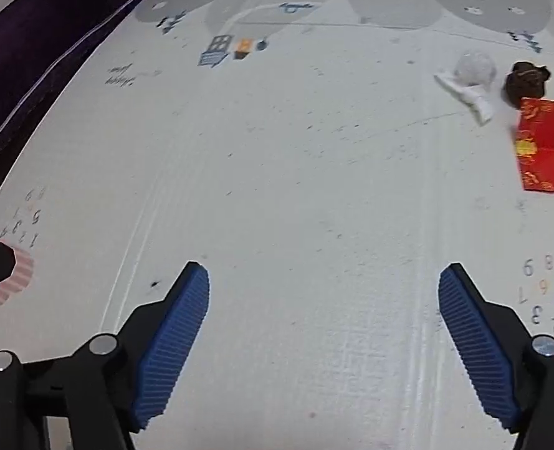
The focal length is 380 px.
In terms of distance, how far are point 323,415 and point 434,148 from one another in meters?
0.401

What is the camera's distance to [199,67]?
68.4 cm

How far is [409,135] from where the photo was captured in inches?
21.37

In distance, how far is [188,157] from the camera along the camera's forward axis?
0.581 meters

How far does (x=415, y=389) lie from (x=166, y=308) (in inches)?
14.75

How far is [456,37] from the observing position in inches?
24.93

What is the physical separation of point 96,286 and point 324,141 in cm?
39.6

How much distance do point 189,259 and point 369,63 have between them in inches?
17.70

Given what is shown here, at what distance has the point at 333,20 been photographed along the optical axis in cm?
70.5

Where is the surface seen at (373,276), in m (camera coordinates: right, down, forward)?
(0.116, 0.064, 0.455)

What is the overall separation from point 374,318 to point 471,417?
169 mm

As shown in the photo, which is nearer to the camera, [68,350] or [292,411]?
[292,411]

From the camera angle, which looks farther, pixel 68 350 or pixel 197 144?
pixel 197 144

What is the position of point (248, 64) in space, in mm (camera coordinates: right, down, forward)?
(-58, -293, 664)

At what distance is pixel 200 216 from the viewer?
20.78 inches

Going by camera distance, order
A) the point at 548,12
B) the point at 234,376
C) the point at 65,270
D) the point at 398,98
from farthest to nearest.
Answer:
the point at 548,12, the point at 398,98, the point at 65,270, the point at 234,376

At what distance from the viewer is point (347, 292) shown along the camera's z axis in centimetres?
45.1

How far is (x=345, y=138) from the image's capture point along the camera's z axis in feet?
1.830

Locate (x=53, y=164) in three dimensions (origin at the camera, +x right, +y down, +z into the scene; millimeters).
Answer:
(-424, -97, 627)

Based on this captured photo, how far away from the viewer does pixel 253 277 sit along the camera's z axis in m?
0.477

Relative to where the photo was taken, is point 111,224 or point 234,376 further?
point 111,224

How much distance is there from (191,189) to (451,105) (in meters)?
0.433

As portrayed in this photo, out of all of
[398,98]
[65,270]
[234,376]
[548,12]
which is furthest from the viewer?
[548,12]
